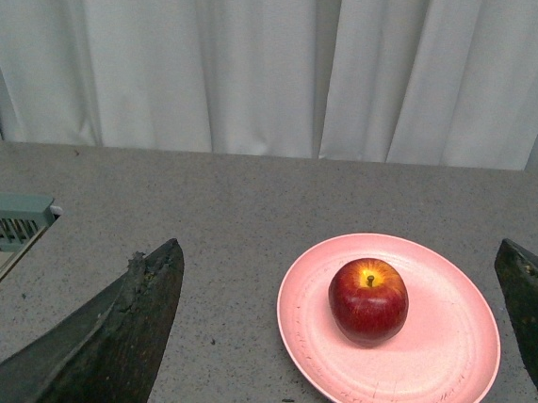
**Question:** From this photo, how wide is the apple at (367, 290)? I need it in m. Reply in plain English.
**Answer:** 0.075 m

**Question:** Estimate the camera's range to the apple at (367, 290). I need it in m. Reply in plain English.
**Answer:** The apple at (367, 290) sits about 0.353 m away.

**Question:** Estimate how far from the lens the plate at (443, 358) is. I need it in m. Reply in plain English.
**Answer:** About 0.373 m from the camera.

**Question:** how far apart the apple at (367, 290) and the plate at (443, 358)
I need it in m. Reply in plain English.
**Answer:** It's about 0.111 m.

